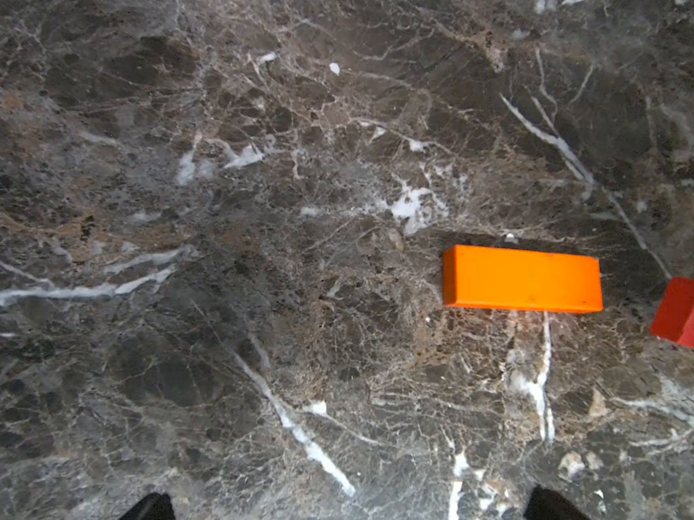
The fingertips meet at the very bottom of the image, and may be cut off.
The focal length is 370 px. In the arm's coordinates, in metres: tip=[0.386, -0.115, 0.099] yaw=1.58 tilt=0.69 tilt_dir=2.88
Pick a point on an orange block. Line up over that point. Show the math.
Orange block: at (493, 278)
Going straight down, the gripper lands at: (308, 447)
Gap right in the image ~ 0.094 m
Gap up in the image ~ 0.077 m
Image right, in the arm's axes = (cos(yaw), sin(yaw)) = (cos(1.58), sin(1.58)) = (-0.009, 1.000)
Image up, in the arm's axes = (-sin(yaw), cos(yaw)) = (-1.000, -0.009)
Move = gap right * image right + gap up * image up = 0.094 * (-0.009, 1.000) + 0.077 * (-1.000, -0.009) = (-0.078, 0.093) m
Target = tip + move = (0.386, -0.115) + (-0.078, 0.093) = (0.308, -0.022) m
Length of the move = sqrt((-0.078)**2 + 0.093**2) = 0.121 m
Lined up before moving (within 0.02 m)? 0.121 >= 0.02, so no
